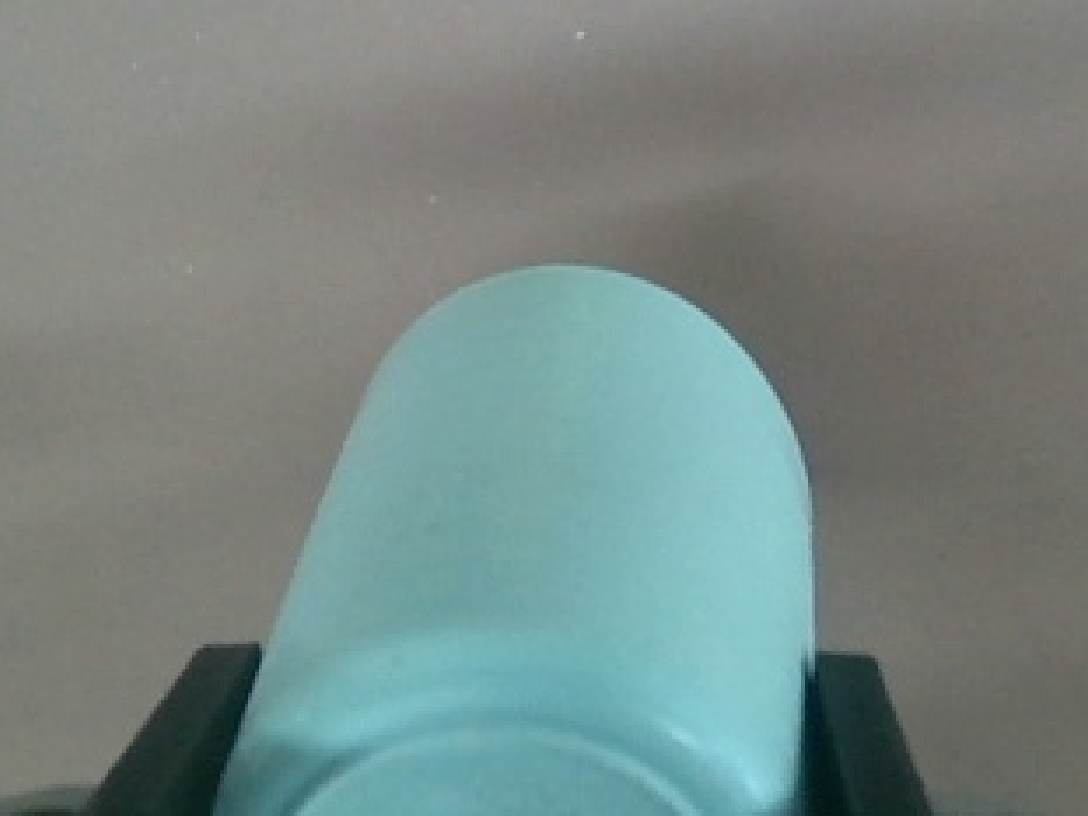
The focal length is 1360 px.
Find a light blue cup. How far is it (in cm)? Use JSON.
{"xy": [512, 814], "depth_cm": 11.6}
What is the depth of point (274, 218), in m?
0.357
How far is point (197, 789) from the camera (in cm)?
13.0
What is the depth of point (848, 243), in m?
0.352
